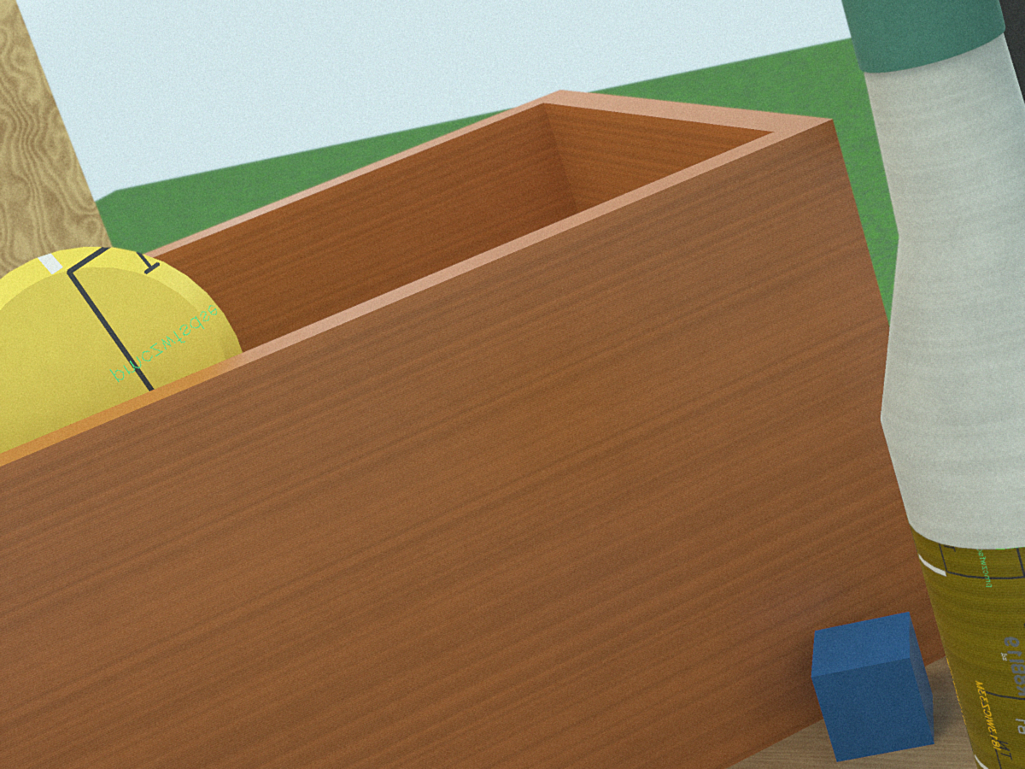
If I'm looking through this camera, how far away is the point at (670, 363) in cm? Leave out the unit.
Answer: 57.7
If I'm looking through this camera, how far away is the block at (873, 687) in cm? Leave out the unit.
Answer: 58.1
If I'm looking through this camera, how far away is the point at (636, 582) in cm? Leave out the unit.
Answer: 58.5
